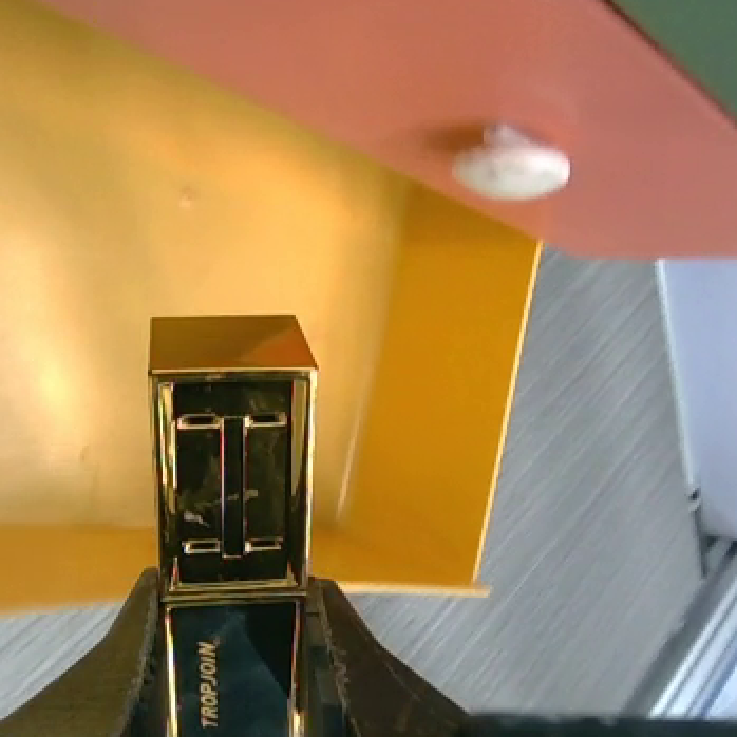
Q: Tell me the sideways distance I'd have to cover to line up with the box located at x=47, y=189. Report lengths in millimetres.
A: I'd say 51 millimeters to the left.
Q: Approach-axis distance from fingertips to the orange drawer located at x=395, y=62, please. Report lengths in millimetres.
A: The orange drawer located at x=395, y=62 is 53 millimeters ahead.
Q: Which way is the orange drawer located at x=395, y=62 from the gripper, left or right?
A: I'm going with right.
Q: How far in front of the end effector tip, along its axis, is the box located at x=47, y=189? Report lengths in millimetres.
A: That'd be 113 millimeters.
